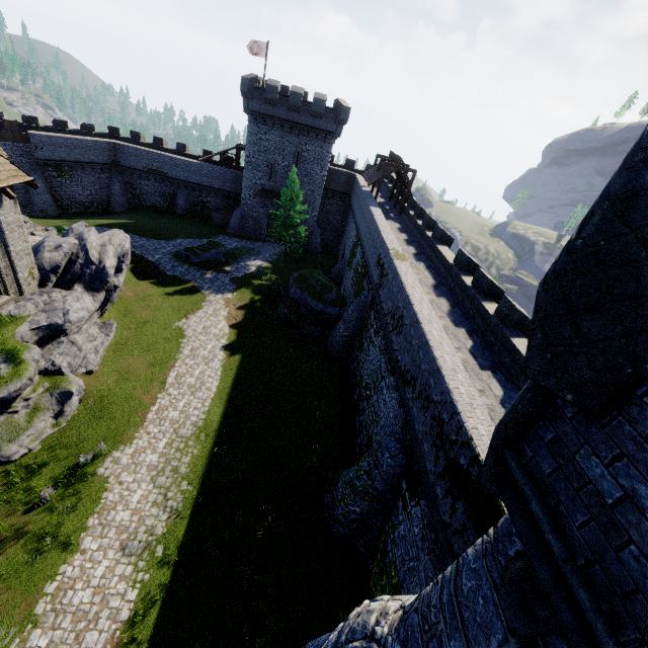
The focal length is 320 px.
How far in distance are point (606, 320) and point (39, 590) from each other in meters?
17.8

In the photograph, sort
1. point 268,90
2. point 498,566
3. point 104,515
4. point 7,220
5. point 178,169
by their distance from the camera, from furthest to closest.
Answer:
point 178,169 → point 268,90 → point 7,220 → point 104,515 → point 498,566

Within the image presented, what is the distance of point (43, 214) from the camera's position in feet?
126

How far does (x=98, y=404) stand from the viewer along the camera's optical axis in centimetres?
1762

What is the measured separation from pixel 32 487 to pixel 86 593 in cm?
529

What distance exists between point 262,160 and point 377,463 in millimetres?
36968

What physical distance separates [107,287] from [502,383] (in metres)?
23.5

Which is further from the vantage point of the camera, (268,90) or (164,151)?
(164,151)

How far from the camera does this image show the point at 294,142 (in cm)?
3759

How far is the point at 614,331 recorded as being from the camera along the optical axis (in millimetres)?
2020

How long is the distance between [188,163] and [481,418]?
4566 cm

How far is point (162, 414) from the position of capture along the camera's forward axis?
18.3m

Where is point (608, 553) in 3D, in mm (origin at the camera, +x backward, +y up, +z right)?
(-1998, -1414, 1751)

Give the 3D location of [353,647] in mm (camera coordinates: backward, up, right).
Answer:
(-5453, -5445, 503)

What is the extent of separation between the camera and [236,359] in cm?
2347

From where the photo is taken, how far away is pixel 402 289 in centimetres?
1572

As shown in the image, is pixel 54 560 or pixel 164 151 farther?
pixel 164 151

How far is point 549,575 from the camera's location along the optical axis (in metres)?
2.43

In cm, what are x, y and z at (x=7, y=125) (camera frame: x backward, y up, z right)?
(-3391, 2082, -3311)

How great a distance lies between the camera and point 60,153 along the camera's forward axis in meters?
37.6

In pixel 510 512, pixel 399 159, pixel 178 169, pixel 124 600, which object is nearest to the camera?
pixel 510 512

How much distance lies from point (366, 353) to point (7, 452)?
61.5 feet

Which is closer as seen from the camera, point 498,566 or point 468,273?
point 498,566
